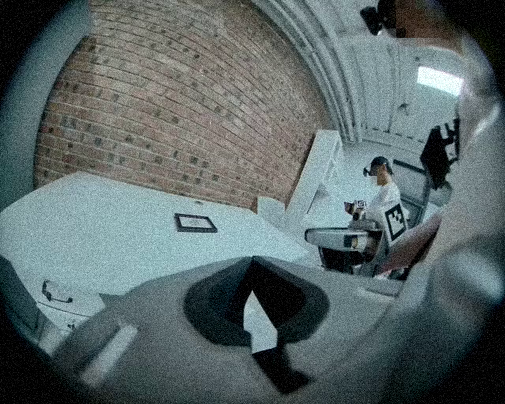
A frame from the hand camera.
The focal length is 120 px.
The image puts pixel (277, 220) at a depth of 4.0 feet.
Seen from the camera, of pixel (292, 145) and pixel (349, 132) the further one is pixel (349, 132).
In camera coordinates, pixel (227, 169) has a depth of 2.7 feet.
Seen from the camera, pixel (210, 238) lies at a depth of 1.3 feet.
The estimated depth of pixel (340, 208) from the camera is 6.7 feet.
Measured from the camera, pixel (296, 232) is 4.1 feet away.
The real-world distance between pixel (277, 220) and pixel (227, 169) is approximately 2.4 feet.
